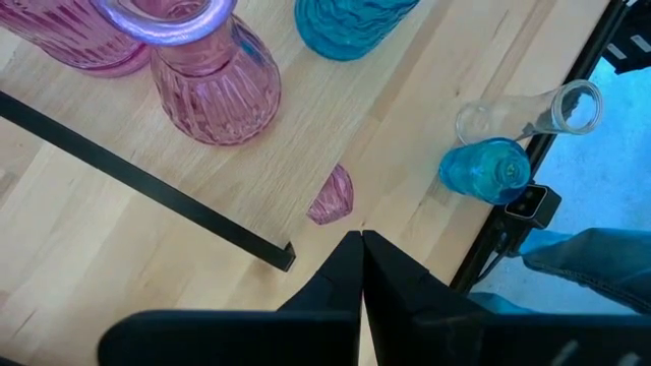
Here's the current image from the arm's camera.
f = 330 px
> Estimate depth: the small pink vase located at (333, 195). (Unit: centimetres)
Its depth is about 33.0 cm.
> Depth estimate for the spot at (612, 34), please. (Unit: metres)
Approximately 0.448 m.
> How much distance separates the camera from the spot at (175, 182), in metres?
0.211 m.
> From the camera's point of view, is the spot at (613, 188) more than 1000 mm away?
yes
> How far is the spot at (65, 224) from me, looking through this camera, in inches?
The spot at (65, 224) sits about 12.9 in away.
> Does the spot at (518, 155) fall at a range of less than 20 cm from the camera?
no
